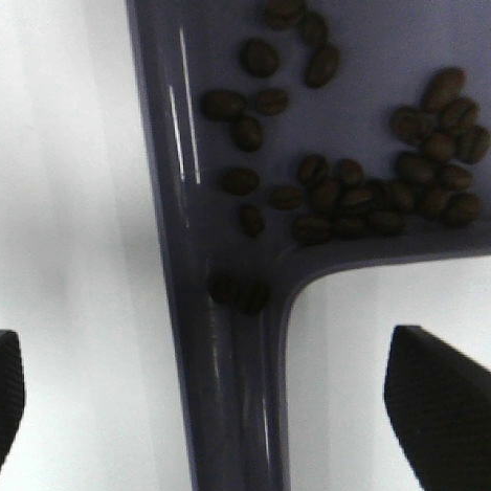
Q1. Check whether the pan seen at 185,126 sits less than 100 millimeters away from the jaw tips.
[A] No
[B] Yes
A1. B

